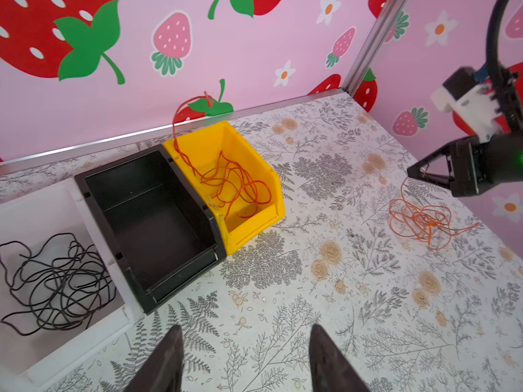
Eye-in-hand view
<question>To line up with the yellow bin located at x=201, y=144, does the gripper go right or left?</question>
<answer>left</answer>
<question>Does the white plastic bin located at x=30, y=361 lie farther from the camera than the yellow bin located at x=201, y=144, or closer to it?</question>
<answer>closer</answer>
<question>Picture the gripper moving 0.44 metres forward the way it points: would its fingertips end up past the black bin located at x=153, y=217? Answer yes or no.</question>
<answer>yes</answer>
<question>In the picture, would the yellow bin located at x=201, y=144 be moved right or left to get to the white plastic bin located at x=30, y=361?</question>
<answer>left</answer>
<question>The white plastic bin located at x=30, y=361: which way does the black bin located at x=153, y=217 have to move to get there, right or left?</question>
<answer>left</answer>
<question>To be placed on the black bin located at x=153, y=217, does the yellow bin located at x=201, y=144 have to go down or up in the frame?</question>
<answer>down</answer>
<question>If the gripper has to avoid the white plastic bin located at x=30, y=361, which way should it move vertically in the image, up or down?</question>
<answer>up</answer>
